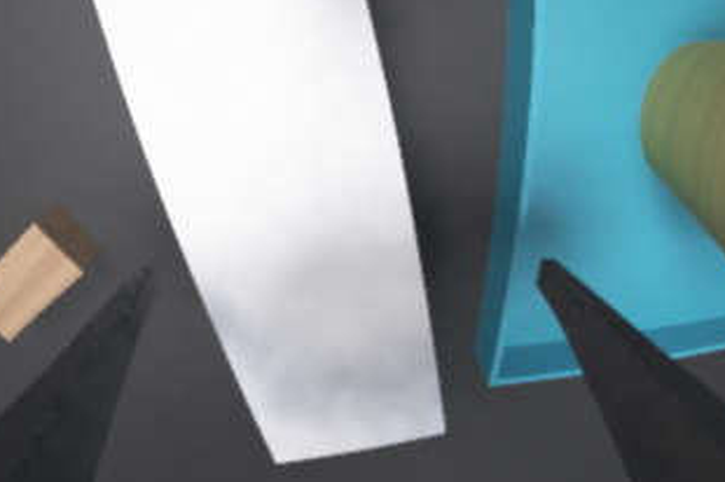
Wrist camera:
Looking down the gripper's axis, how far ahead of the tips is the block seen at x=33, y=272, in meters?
It's 0.036 meters.
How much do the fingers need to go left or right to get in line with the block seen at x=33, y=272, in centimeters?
Roughly 11.5 centimeters to the left for the block seen at x=33, y=272.
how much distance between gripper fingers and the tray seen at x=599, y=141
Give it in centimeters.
Around 11.3 centimeters, I'd say.
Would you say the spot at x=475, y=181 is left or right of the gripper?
From what I can see, right.
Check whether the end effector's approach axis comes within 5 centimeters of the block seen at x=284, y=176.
yes
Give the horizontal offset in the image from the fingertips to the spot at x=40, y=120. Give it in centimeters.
For the spot at x=40, y=120: 11.0 centimeters to the left.
